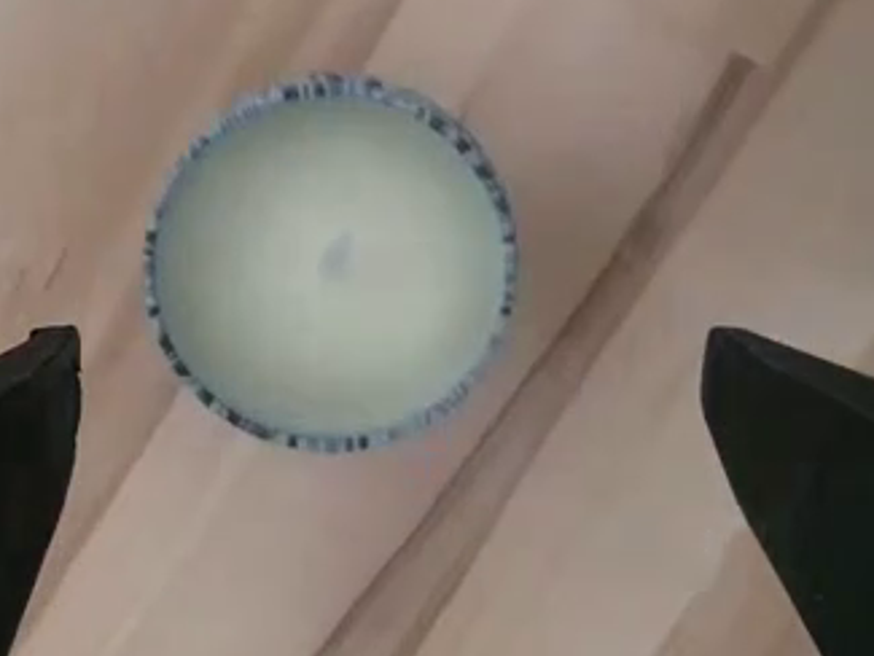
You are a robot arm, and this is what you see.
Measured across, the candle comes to 57 millimeters.
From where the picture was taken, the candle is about 138 millimeters away.
